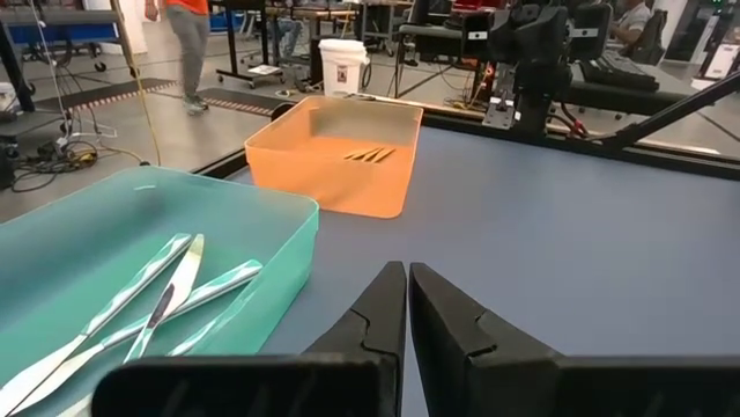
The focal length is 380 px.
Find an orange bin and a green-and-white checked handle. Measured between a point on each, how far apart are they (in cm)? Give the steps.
Orange bin: pixel (332, 126), depth ≈ 61.8 cm
Green-and-white checked handle: pixel (176, 247), depth ≈ 32.6 cm
Offset across the image ≈ 20.1 cm
Depth offset = 61.8 − 32.6 = 29.2 cm
Distance = √(offset across the image² + depth offset²) = √(20.1² + 29.2²) = 35.4 cm
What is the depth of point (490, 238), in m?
0.39
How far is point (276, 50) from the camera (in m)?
4.53
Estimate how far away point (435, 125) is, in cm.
72.4
